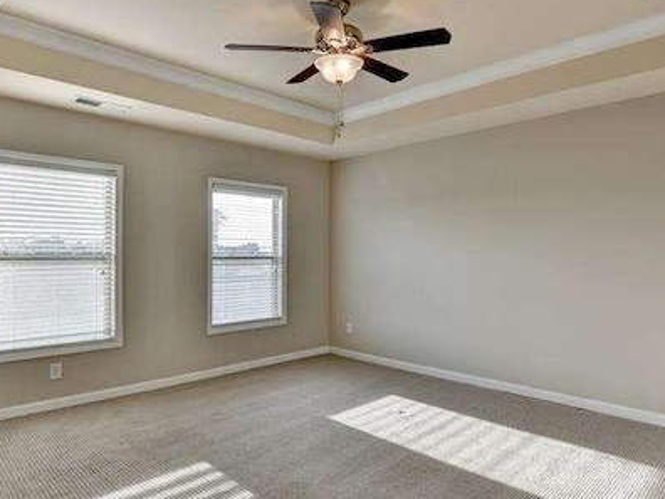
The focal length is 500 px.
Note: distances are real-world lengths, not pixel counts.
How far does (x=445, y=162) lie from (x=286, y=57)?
6.35 ft

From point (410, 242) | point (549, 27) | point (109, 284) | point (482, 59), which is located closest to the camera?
point (549, 27)

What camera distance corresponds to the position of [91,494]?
8.71 feet

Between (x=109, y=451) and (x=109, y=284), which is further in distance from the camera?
(x=109, y=284)

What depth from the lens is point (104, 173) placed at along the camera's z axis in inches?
173

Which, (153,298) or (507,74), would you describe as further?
(153,298)

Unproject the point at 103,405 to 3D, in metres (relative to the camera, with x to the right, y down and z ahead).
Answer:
(-1.85, 1.27, 4.18)

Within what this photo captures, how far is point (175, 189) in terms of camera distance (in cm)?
482

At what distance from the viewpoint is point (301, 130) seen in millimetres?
4980

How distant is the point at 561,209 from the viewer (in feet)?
13.4

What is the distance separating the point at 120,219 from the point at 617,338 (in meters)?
4.18

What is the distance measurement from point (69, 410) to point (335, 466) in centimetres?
236

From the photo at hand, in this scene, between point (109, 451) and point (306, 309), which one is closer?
point (109, 451)

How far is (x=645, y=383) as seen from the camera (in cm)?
359

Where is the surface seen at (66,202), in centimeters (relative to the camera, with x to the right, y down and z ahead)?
(-214, -38, 418)

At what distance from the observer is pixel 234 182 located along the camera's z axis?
17.0 feet

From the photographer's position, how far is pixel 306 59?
3.84 meters

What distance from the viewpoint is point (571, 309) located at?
13.1ft

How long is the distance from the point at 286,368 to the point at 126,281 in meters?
1.84

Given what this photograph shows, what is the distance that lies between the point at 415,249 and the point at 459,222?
59cm

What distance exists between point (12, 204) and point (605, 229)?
4556mm

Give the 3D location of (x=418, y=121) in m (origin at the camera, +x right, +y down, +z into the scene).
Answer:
(0.79, -1.15, 4.50)

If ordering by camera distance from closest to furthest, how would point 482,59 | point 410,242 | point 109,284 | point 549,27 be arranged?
point 549,27 < point 482,59 < point 109,284 < point 410,242
